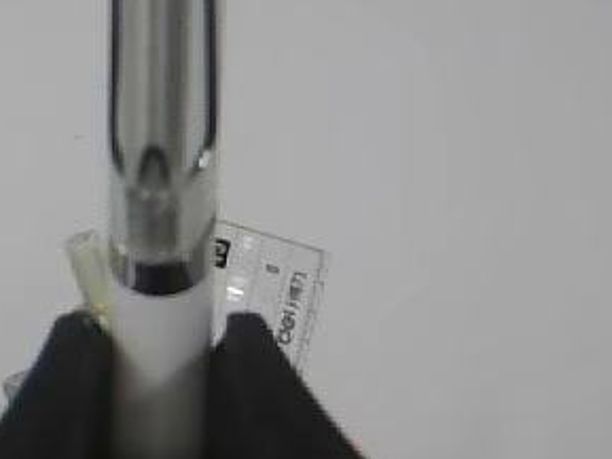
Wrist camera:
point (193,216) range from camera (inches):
3.9
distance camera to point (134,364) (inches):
4.1
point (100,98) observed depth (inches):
19.2
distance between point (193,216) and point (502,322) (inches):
11.6
